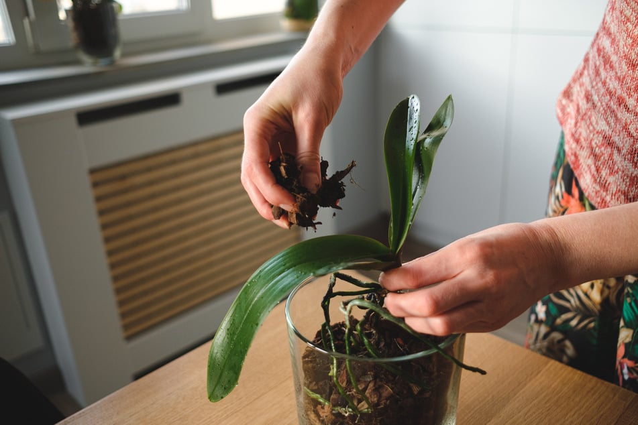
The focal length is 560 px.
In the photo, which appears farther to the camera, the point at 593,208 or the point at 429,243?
the point at 429,243

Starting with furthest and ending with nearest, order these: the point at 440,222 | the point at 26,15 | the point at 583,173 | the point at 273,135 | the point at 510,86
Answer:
the point at 440,222 → the point at 510,86 → the point at 26,15 → the point at 583,173 → the point at 273,135

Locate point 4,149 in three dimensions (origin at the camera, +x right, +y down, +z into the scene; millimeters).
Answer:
(-846, -170, 1504)

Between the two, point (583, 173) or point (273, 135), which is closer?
point (273, 135)

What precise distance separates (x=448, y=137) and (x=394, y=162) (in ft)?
6.41

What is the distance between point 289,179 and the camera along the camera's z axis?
662 millimetres

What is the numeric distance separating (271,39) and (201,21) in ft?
0.94

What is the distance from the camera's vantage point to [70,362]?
1.68 meters

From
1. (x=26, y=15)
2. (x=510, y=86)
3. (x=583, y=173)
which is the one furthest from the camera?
(x=510, y=86)

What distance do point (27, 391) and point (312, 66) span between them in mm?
600

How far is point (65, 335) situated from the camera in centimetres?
162

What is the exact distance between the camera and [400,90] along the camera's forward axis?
263 cm

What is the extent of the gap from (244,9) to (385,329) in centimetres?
214

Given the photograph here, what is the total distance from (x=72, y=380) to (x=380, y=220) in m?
1.72

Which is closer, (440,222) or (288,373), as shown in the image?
(288,373)

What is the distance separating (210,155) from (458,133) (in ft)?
3.78

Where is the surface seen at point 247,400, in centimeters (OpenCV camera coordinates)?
(-10, 25, 75)

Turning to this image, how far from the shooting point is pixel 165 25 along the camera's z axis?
7.00ft

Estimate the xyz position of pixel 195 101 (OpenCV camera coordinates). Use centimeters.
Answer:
(-40, -36, 180)

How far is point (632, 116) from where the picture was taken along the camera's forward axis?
0.78 m

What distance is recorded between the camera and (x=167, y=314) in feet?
6.28

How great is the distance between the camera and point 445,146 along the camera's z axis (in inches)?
99.8

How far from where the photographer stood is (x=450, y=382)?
58 centimetres
